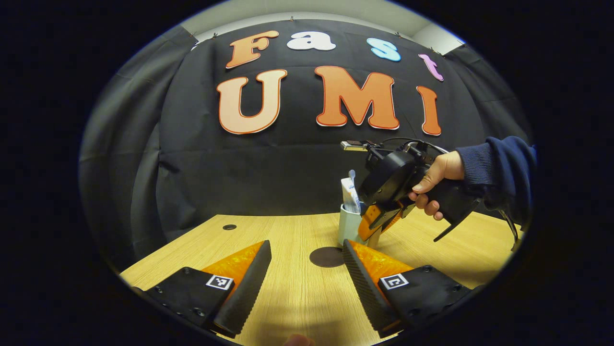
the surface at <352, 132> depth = 59.4 cm
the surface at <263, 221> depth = 61.3 cm
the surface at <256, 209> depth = 66.7 cm
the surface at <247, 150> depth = 58.9 cm
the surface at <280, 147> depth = 59.5 cm
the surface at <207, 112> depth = 56.1 cm
